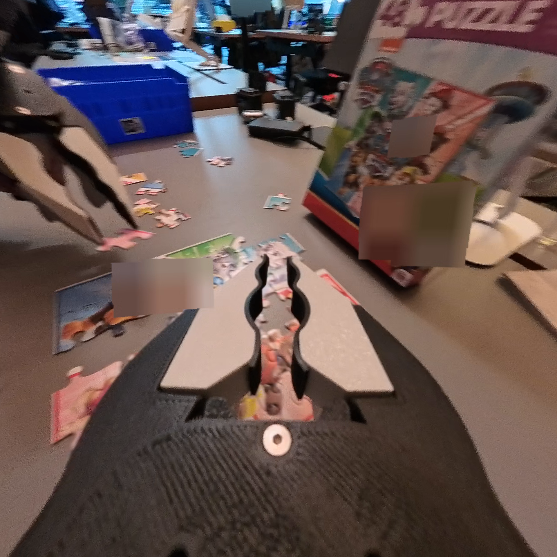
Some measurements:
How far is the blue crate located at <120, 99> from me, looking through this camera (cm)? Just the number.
46.4

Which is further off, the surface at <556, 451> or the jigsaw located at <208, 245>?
jigsaw located at <208, 245>

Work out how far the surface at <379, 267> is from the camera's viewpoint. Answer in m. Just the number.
0.276

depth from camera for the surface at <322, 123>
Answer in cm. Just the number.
63.4

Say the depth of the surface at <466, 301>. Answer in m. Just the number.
0.245

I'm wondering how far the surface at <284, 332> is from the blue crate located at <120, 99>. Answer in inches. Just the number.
22.5

